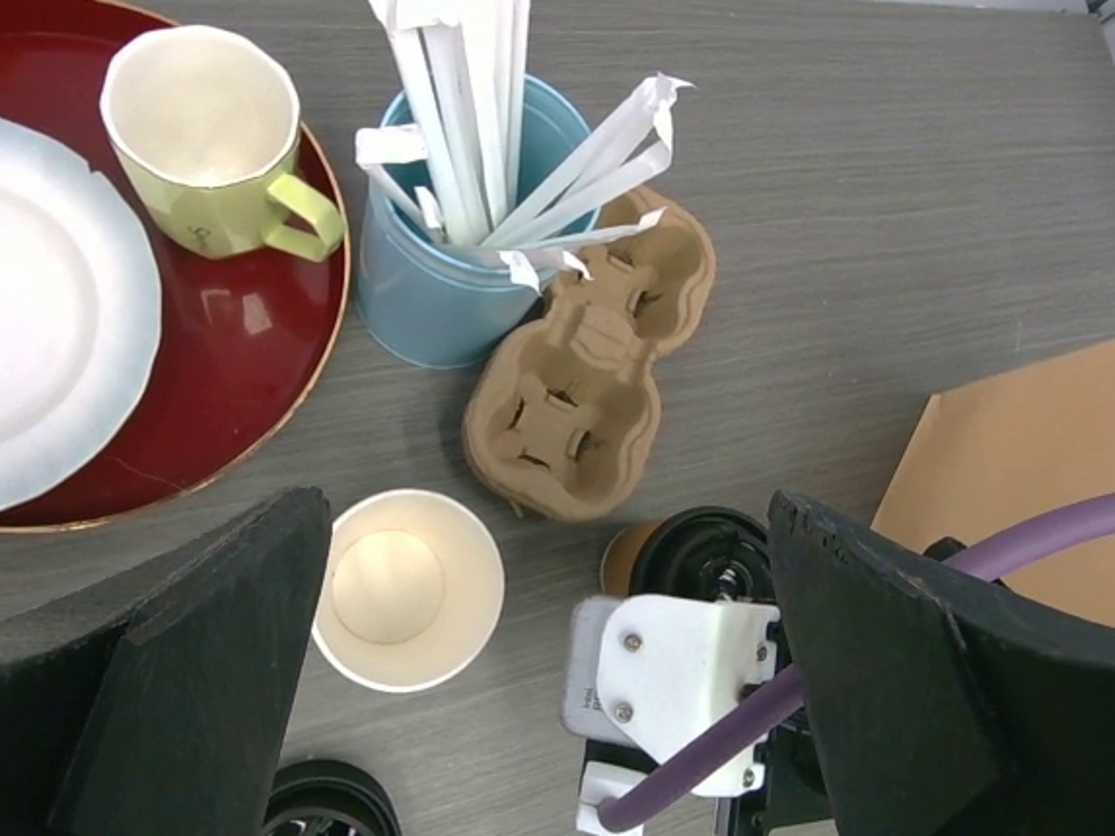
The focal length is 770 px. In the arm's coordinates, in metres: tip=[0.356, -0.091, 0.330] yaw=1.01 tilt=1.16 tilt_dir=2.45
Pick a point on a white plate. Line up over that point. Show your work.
White plate: at (49, 278)
Where the gripper would land: (394, 576)
Gap right in the image ≈ -0.188 m
Gap up in the image ≈ 0.149 m
Image right, in the arm's axes = (cos(yaw), sin(yaw)) = (cos(1.01), sin(1.01)) = (0.532, 0.847)
Image up, in the arm's axes = (-sin(yaw), cos(yaw)) = (-0.847, 0.532)
Move = gap right × image right + gap up × image up = -0.188 × (0.532, 0.847) + 0.149 × (-0.847, 0.532) = (-0.226, -0.080) m
New position = tip + move = (0.356, -0.091) + (-0.226, -0.080) = (0.130, -0.171) m
Distance to move = √((-0.226)² + (-0.080)²) = 0.240 m
Lined up to begin with (within 0.02 m)? 0.240 ≥ 0.02, so no
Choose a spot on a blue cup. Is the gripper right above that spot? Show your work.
Blue cup: at (438, 308)
Where the gripper would land: (394, 576)
Gap right in the image ≈ 0.007 m
Gap up in the image ≈ 0.127 m
Image right, in the arm's axes = (cos(yaw), sin(yaw)) = (cos(1.01), sin(1.01)) = (0.532, 0.847)
Image up, in the arm's axes = (-sin(yaw), cos(yaw)) = (-0.847, 0.532)
Move = gap right × image right + gap up × image up = 0.007 × (0.532, 0.847) + 0.127 × (-0.847, 0.532) = (-0.104, 0.073) m
New position = tip + move = (0.356, -0.091) + (-0.104, 0.073) = (0.252, -0.018) m
Distance to move = √((-0.104)² + 0.073²) = 0.127 m
Lined up (within 0.02 m)? 0.127 ≥ 0.02, so no
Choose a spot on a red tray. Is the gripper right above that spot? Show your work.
Red tray: at (248, 321)
Where the gripper would land: (394, 576)
Gap right in the image ≈ -0.090 m
Gap up in the image ≈ 0.142 m
Image right, in the arm's axes = (cos(yaw), sin(yaw)) = (cos(1.01), sin(1.01)) = (0.532, 0.847)
Image up, in the arm's axes = (-sin(yaw), cos(yaw)) = (-0.847, 0.532)
Move = gap right × image right + gap up × image up = -0.090 × (0.532, 0.847) + 0.142 × (-0.847, 0.532) = (-0.168, -0.001) m
New position = tip + move = (0.356, -0.091) + (-0.168, -0.001) = (0.188, -0.092) m
Distance to move = √((-0.168)² + (-0.001)²) = 0.168 m
Lined up (within 0.02 m)? 0.168 ≥ 0.02, so no
